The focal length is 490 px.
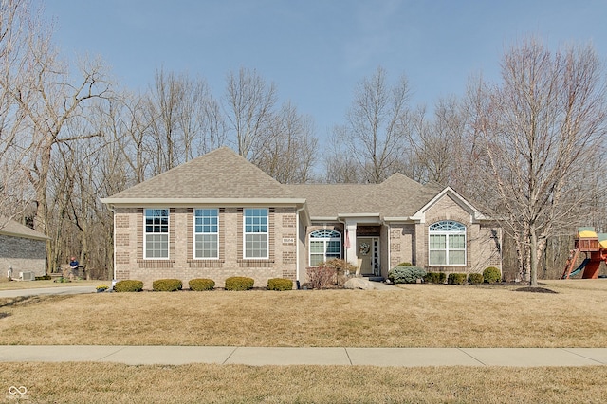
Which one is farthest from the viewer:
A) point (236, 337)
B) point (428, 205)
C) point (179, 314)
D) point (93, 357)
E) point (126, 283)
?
point (428, 205)

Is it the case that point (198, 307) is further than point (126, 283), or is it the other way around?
point (126, 283)

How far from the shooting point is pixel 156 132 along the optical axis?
42.3 m

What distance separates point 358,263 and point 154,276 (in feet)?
35.0

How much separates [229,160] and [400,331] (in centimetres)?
1346

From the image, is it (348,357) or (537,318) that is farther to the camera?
(537,318)

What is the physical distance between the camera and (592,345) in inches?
433

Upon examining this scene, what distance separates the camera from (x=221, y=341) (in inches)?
444

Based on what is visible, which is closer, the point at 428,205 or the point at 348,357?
the point at 348,357

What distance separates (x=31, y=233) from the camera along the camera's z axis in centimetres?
3506

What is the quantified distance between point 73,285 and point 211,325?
16.6m

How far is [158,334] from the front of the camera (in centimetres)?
1204

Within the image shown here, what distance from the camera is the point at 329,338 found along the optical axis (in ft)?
38.2

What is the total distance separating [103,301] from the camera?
53.5 feet

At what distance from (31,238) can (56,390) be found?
3220 cm

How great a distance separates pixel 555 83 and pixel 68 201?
126 ft

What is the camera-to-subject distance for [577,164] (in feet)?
75.4

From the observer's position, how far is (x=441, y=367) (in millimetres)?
8648

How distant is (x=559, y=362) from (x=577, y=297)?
370 inches

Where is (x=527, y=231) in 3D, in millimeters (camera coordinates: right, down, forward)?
(10673, 1422, 23172)

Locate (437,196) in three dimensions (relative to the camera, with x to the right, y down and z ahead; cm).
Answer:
(683, -27, 2478)

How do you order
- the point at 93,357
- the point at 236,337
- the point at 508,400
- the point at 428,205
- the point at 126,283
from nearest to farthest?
the point at 508,400 < the point at 93,357 < the point at 236,337 < the point at 126,283 < the point at 428,205

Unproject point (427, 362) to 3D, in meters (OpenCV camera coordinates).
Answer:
(2.34, 3.04, 9.20)
